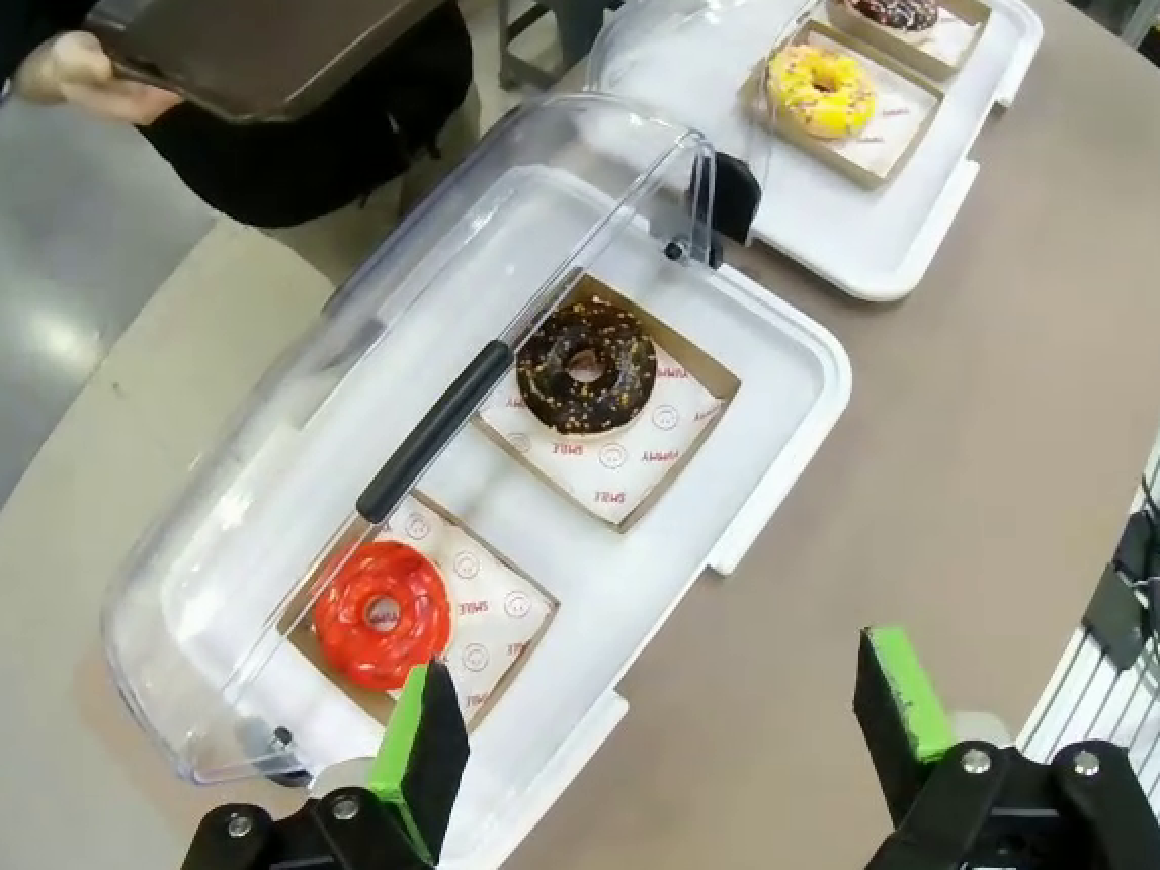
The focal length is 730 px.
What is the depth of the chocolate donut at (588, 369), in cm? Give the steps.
Real span ≈ 9.1 cm
Edge pixels: (539, 419), (636, 322)
Span in pixels = √((636 - 539)² + (419 - 322)²) = 137 px
Depth = focal length × real span / span in pixels = 730 × 9.1 / 137 = 48.5 cm
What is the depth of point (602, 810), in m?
0.434
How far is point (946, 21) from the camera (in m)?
0.577
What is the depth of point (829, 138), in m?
0.539
